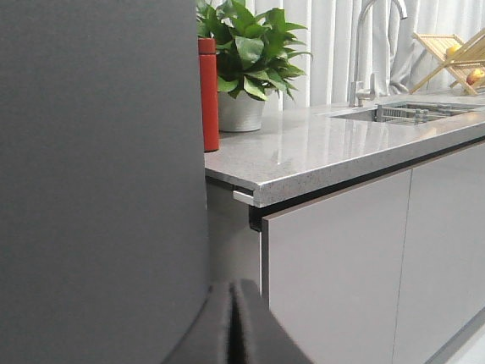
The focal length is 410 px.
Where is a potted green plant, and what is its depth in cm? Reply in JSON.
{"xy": [256, 44], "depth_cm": 103.6}
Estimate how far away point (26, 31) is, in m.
0.396
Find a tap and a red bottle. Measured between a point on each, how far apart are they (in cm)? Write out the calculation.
Tap: at (355, 96), depth ≈ 171.2 cm
Red bottle: at (206, 44), depth ≈ 84.9 cm
Gap in the image plane ≈ 56.3 cm
Depth gap = 171.2 − 84.9 = 86.3 cm
Straight-line distance = √(gap in the image plane² + depth gap²) = √(56.3² + 86.3²) = 103.0 cm
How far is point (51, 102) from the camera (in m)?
0.429
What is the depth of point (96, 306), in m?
0.517
